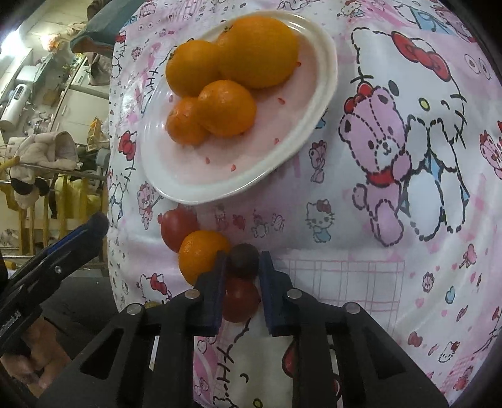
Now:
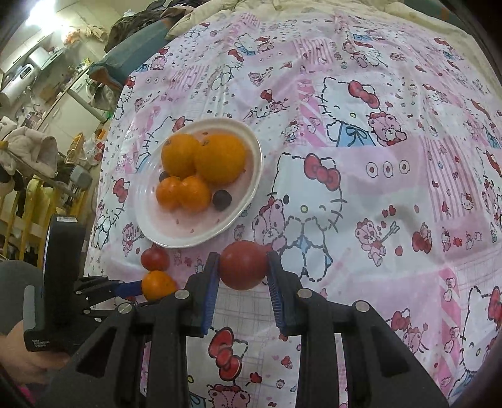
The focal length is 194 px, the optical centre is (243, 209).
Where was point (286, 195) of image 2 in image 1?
[391, 82]
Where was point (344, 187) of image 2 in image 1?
[456, 79]
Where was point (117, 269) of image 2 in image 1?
[140, 249]
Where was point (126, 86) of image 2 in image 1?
[117, 43]
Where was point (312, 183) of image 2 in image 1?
[417, 68]
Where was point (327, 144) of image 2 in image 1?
[408, 24]
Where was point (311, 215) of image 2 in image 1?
[435, 115]
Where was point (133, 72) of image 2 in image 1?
[122, 28]
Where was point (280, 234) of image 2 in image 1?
[402, 149]
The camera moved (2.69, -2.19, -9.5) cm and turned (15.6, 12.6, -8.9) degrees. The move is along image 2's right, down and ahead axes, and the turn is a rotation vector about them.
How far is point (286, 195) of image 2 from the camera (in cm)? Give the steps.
In image 1: (391, 82)
Lens distortion: too large to triangulate
Depth ~ 19.0 cm
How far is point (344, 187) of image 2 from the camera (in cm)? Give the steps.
In image 1: (456, 79)
Lens distortion: too large to triangulate
Depth ~ 17.8 cm
